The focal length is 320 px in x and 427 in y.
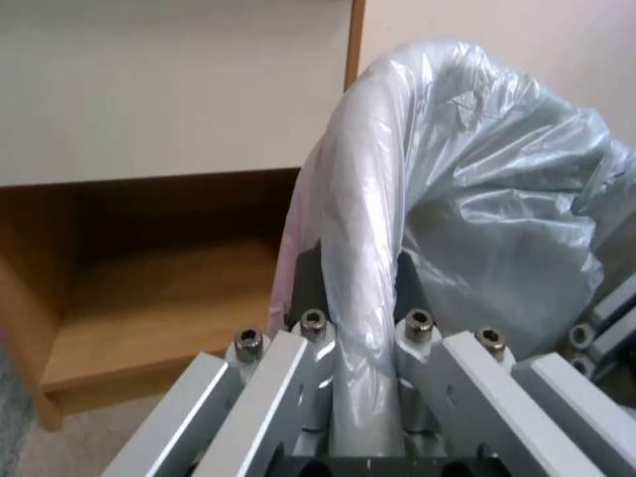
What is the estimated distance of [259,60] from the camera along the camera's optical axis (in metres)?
0.302

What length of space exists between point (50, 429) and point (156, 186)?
0.337 meters

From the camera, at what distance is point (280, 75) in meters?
0.314

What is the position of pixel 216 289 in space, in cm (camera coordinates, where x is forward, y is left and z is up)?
(53.2, 16.8, -6.3)

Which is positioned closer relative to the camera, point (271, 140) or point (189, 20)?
point (189, 20)

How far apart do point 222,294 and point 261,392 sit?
1.566 feet

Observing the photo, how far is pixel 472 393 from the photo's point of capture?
0.071 m

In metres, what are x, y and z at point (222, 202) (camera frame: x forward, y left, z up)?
(0.679, 0.200, 0.056)

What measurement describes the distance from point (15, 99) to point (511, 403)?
14.44 inches

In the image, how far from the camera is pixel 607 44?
0.800m

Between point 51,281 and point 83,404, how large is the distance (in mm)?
137

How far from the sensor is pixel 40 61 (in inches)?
10.10

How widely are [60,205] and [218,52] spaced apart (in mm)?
370

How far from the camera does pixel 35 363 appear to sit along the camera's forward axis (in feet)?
1.293

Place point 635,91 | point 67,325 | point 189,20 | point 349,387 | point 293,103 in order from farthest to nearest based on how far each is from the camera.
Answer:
point 635,91
point 67,325
point 293,103
point 189,20
point 349,387

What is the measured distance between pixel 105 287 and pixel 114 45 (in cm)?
35.2

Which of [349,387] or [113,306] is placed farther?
[113,306]

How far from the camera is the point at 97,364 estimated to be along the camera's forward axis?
424 mm

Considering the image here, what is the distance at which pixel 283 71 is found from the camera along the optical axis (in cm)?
31.3

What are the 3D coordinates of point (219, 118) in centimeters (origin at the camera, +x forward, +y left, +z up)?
(31.6, 9.7, 8.8)

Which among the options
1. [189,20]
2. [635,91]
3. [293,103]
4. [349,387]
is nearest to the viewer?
[349,387]

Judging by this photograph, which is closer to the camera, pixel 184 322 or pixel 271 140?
pixel 271 140

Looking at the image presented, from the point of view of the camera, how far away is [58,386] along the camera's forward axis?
1.335 feet
